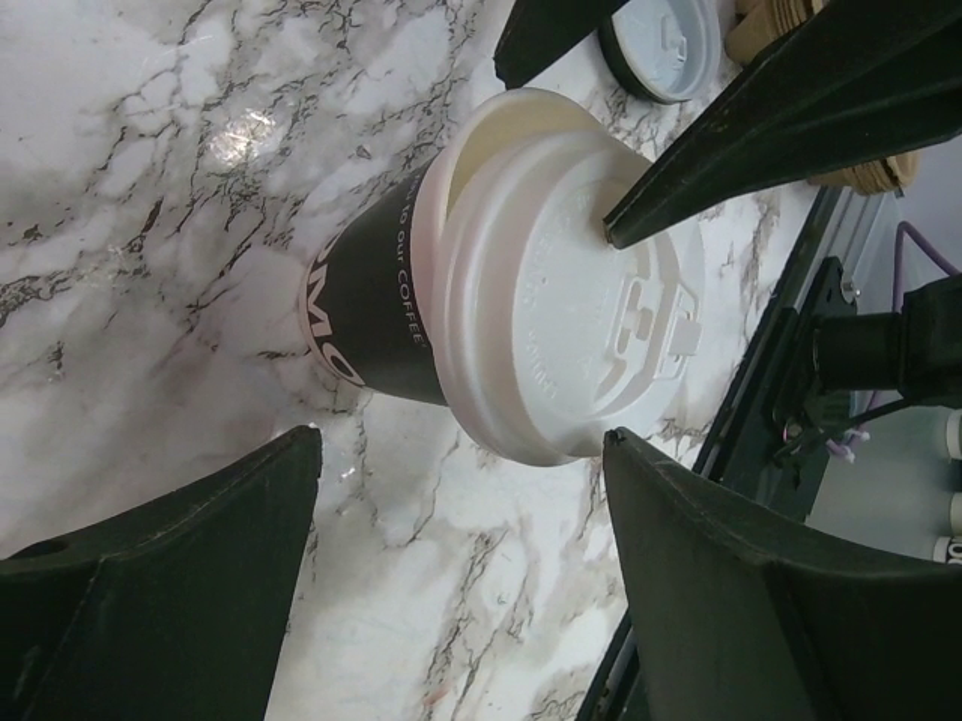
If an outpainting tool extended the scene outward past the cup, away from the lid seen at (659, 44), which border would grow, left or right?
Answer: Left
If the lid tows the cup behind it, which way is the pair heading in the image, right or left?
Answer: Right
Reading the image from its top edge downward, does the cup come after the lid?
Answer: Yes
